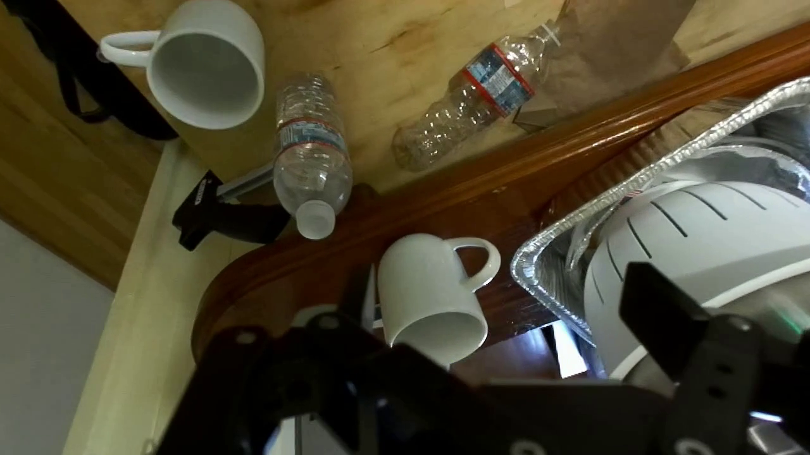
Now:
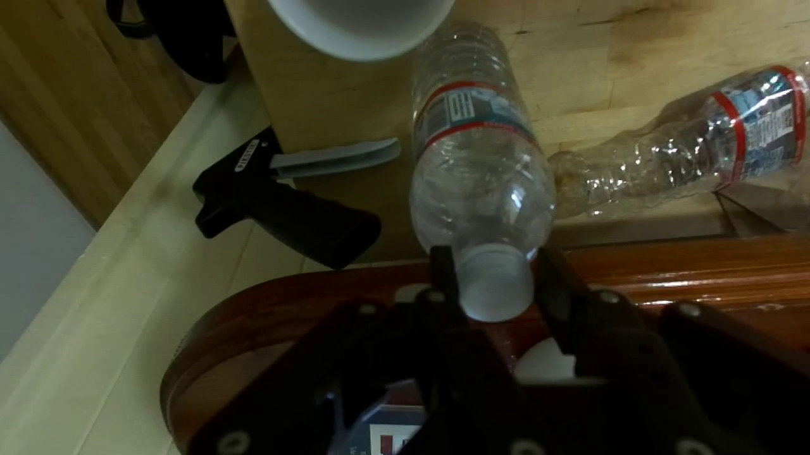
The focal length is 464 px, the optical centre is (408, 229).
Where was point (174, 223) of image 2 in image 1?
[173, 257]
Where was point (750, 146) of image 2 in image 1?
[494, 95]
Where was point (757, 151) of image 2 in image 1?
[500, 96]
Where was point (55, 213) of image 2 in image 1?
[76, 287]
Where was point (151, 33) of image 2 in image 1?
[108, 115]
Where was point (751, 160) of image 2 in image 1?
[502, 102]
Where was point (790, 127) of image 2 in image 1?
[512, 77]
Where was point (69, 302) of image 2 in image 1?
[117, 332]
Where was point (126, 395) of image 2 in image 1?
[177, 377]
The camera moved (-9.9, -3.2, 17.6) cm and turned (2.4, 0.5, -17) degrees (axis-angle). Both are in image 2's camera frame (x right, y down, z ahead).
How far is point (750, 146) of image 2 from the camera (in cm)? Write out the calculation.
Same point in image 1: (494, 95)
Lens distortion: small
Without the rotation = (494, 95) rotated by (-2.4, -0.5, 17) degrees = (521, 146)
Disparity in x = 521 − 750 = -229 px
Pixels from centre = 521 − 408 = 113 px
Depth = (focal length × move right − pixels from centre × move ahead) / disparity = (464 × (-9.9) − 113 × 17.6) / (-229) = (-4593.6 − 1988.8) / (-229) = -6582.4 / (-229) = 28.7 cm
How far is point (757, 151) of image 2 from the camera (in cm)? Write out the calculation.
Same point in image 1: (500, 96)
Lens distortion: small
Without the rotation = (500, 96) rotated by (-2.4, -0.5, 17) degrees = (527, 148)
Disparity in x = 527 − 757 = -230 px
Pixels from centre = 527 − 408 = 119 px
Depth = (focal length × move right − pixels from centre × move ahead) / disparity = (464 × (-9.9) − 119 × 17.6) / (-230) = (-4593.6 − 2094.4) / (-230) = -6688 / (-230) = 29.1 cm
